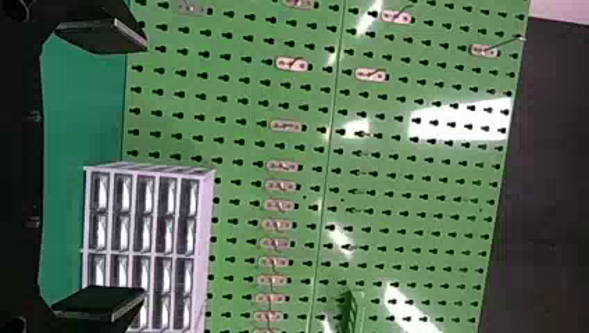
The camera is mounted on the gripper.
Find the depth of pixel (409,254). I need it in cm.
81.2 cm
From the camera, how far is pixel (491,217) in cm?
82.9 cm
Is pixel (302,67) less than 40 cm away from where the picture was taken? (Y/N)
N
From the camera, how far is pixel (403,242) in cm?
80.7 cm
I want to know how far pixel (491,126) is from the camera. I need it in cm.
80.0 cm
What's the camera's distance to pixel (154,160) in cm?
71.5 cm
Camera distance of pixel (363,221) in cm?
78.9 cm
